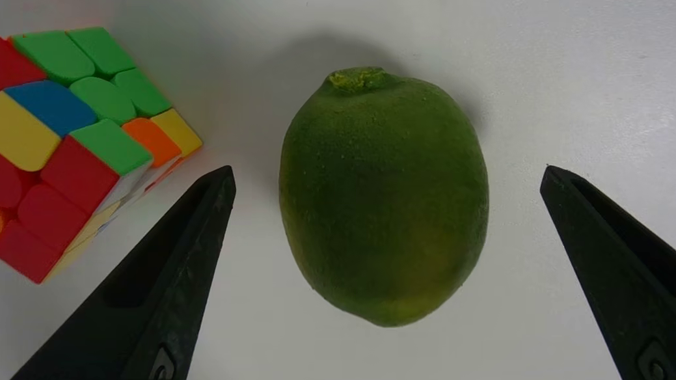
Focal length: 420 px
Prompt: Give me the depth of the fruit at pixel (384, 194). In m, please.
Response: 0.107 m

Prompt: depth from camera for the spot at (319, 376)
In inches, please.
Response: 8.8 in

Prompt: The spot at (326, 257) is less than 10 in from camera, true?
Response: yes

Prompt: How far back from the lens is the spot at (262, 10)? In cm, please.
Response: 15.5 cm

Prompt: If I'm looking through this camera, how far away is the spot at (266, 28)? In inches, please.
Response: 6.2 in

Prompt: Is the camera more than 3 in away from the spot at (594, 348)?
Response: yes

